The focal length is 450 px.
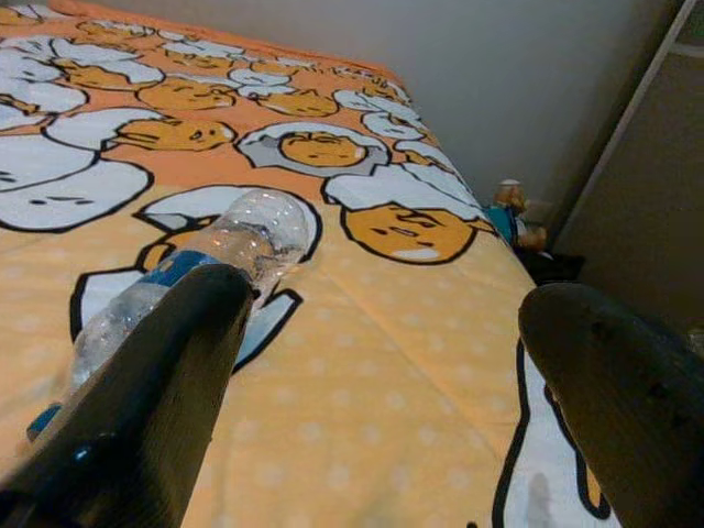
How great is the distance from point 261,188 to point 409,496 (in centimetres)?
31.6

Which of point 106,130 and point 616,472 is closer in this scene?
point 616,472

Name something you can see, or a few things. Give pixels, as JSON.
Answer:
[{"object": "bottle", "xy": [260, 231]}]

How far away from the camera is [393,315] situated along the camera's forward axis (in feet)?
1.023

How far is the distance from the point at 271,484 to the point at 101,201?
28.3 centimetres

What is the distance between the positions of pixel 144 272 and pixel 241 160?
0.227 metres

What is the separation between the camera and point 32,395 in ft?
0.708

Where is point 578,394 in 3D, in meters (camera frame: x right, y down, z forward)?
(0.043, 0.025, 0.085)

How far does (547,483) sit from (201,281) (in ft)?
0.715

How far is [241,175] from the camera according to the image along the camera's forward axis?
1.509 feet

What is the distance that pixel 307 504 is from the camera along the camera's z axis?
7.76 inches

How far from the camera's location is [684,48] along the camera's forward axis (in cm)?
100.7

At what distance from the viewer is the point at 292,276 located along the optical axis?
1.080ft

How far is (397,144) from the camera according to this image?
2.103 ft

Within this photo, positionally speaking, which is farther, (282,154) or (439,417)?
(282,154)

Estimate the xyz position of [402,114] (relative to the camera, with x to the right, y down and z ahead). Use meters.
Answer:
(0.093, -0.266, 0.813)

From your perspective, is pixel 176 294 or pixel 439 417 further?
pixel 439 417

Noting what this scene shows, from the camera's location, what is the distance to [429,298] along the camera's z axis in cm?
33.5
